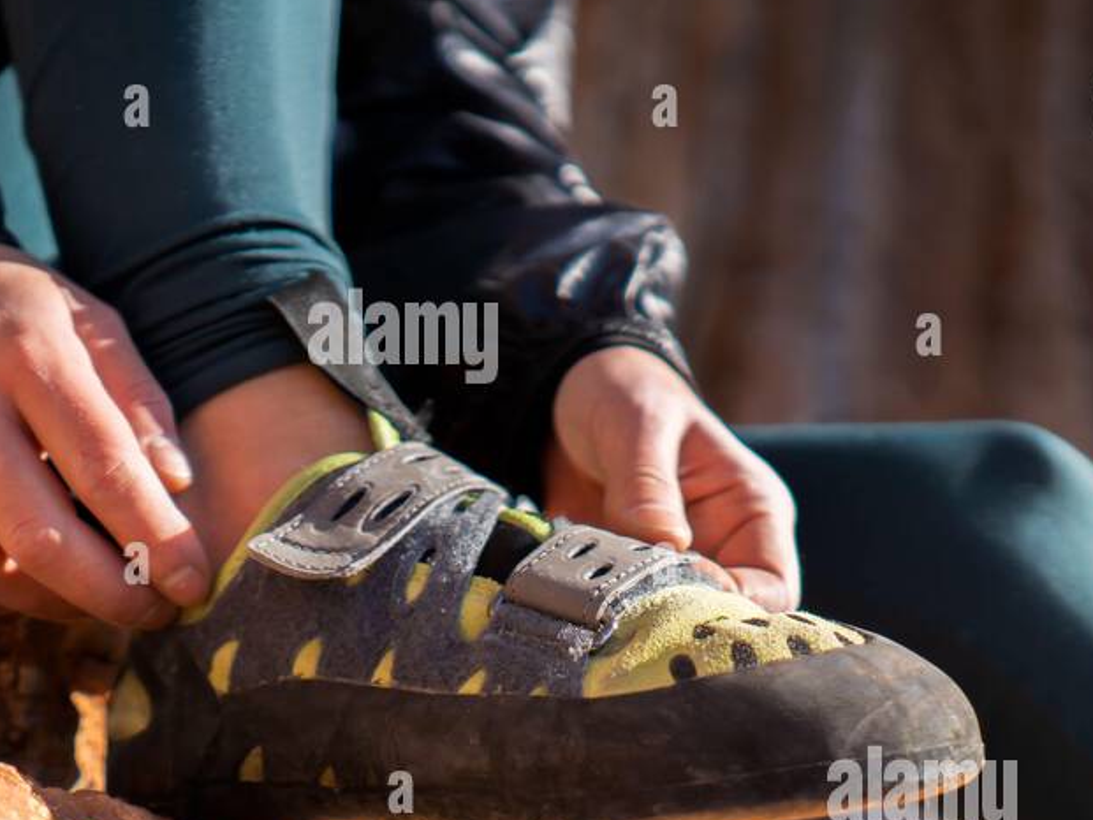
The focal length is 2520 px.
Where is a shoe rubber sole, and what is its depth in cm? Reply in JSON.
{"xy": [548, 752], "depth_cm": 67.0}
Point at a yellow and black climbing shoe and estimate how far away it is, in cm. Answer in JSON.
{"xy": [507, 681], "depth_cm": 68.0}
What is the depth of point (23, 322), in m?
0.72
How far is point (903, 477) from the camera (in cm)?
91.9
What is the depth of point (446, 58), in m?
0.99
